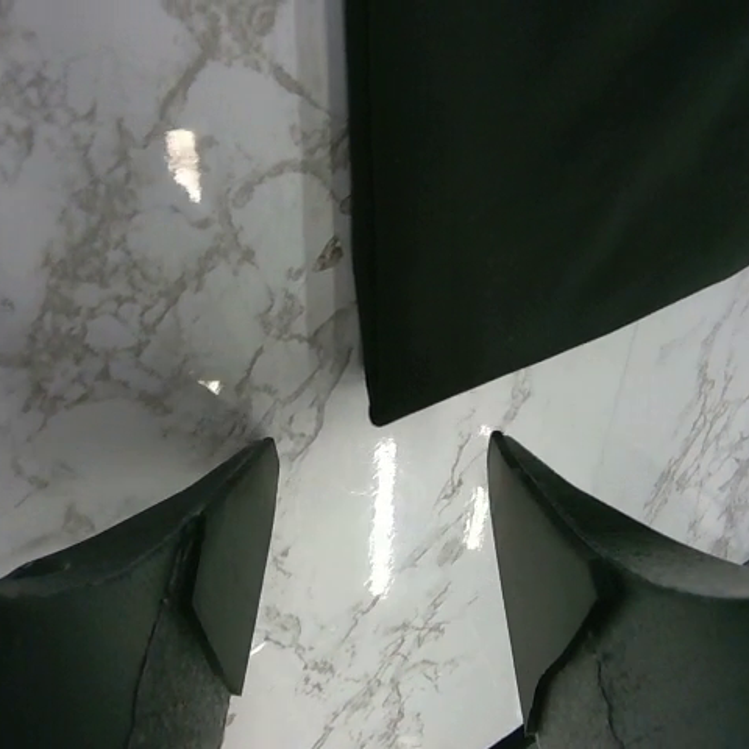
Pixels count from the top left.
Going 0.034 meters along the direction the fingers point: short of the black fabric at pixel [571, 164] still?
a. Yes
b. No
a.
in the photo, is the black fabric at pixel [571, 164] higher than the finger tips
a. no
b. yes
b.
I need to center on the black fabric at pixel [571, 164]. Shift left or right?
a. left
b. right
b.
